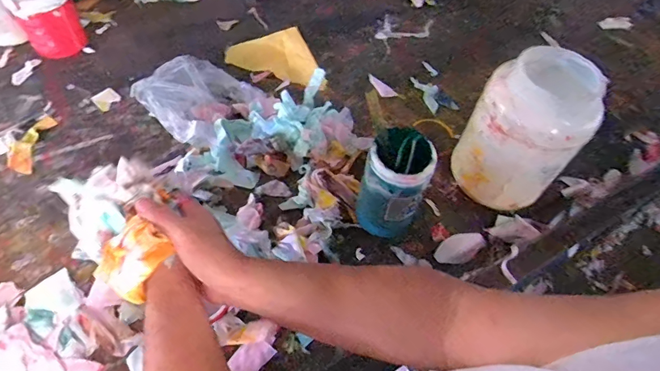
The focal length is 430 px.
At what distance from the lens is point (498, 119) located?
60.7 centimetres

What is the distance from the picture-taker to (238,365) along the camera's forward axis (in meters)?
0.566

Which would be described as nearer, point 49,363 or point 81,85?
point 49,363

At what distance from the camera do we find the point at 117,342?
566mm

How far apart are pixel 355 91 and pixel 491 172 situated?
0.348 m

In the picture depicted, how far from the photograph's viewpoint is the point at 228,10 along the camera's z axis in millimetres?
1038

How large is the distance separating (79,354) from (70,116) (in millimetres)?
451

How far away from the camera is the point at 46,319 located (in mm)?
555

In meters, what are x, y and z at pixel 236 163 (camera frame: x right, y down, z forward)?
(-0.165, -0.038, 0.749)

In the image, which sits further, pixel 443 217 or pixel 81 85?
pixel 81 85

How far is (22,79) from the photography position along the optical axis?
2.731ft

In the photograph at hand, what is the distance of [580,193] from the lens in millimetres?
773

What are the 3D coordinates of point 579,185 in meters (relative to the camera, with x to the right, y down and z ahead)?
(0.452, 0.001, 0.773)

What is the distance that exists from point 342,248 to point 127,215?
0.322 metres

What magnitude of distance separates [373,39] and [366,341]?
717 millimetres

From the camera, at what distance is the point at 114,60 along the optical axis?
2.921 feet

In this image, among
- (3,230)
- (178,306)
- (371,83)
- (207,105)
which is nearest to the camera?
(178,306)

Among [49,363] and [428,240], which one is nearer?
[49,363]

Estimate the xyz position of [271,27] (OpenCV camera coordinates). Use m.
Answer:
(-0.143, -0.388, 1.047)

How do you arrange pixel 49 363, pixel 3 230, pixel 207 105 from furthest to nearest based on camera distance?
pixel 207 105 > pixel 3 230 > pixel 49 363

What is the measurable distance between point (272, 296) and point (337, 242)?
0.237 metres

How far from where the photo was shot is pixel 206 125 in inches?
29.74

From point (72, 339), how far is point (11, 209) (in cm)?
26.8
